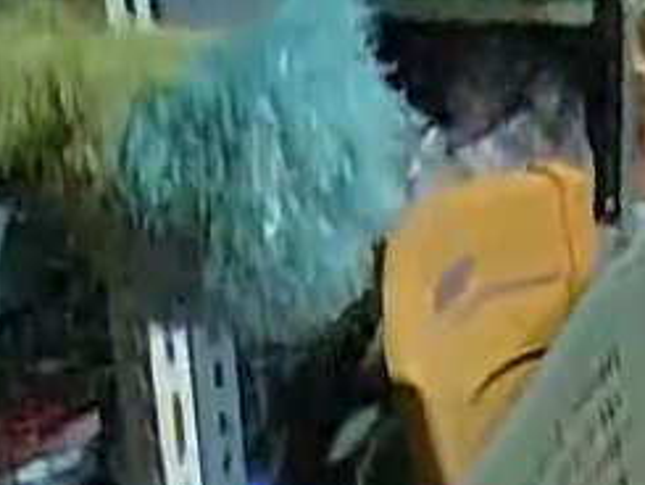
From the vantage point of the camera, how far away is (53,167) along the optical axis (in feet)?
2.170

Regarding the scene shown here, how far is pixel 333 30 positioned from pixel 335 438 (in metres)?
0.746

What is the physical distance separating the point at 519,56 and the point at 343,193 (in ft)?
3.736

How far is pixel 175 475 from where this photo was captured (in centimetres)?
79.7

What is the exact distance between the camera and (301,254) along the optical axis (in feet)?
2.128

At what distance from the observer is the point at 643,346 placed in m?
1.495

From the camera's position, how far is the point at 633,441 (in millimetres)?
1490

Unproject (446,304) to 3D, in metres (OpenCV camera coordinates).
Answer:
(0.099, 0.050, 1.383)

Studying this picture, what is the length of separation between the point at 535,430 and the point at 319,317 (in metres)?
0.690

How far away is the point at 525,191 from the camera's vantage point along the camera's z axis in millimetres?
1524

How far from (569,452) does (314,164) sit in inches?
32.90

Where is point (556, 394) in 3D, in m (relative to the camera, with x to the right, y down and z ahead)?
(0.191, 0.123, 1.399)

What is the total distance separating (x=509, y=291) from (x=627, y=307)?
105 mm

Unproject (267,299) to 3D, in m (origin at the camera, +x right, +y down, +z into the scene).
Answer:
(-0.021, 0.022, 0.662)

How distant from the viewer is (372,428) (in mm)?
1407

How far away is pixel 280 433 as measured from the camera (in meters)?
1.317

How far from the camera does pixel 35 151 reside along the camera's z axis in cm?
67.0

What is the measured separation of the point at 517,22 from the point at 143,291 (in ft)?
3.572
